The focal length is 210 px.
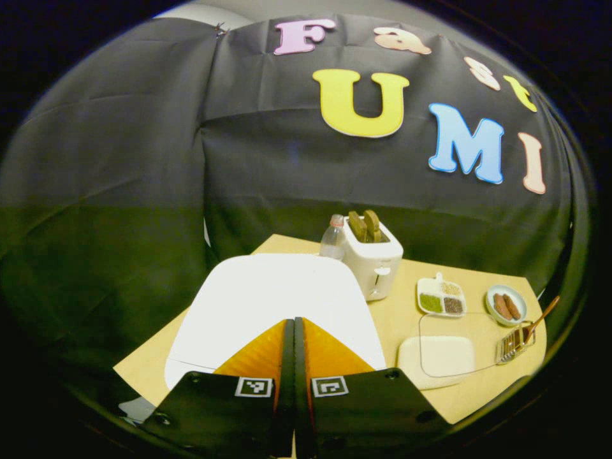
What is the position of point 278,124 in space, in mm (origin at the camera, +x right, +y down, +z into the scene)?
(-102, -469, 699)

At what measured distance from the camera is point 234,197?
874 millimetres

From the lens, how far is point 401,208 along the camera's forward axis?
731 mm

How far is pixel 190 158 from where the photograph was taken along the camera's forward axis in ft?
2.46

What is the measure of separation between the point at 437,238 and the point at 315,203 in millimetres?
545

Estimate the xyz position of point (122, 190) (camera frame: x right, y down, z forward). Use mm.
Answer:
(-644, -159, 491)

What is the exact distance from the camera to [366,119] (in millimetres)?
620

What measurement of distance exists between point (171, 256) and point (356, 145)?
92.3cm

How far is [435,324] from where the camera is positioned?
1.314 ft

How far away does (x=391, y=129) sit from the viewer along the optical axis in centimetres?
61.2

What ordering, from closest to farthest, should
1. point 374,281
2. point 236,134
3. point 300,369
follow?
point 300,369 < point 374,281 < point 236,134

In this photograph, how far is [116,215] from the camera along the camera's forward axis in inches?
19.18

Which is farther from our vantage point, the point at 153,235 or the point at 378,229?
the point at 153,235

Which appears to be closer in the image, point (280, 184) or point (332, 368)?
point (332, 368)

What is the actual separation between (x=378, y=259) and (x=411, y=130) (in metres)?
0.56

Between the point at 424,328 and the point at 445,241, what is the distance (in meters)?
0.50

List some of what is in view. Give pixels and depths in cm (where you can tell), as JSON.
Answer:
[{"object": "white toaster", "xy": [374, 258], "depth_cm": 45.3}, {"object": "white rice cooker", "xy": [267, 296]}, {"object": "plastic bottle", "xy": [334, 237], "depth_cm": 50.2}, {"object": "spoon", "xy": [542, 312]}, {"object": "divided seasoning dish", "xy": [441, 296], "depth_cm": 49.0}]

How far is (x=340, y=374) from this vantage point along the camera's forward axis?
0.08 meters
